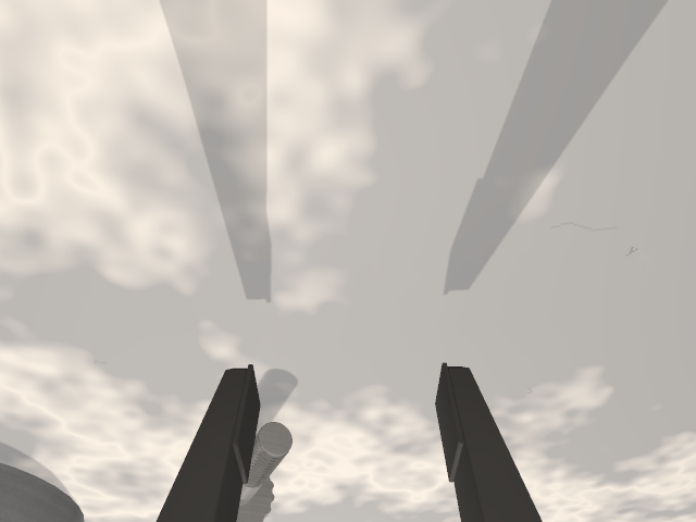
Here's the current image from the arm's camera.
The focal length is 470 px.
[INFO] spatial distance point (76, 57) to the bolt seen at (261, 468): 11 cm
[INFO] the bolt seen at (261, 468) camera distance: 13 cm
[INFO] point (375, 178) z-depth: 9 cm
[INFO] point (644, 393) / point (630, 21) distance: 11 cm
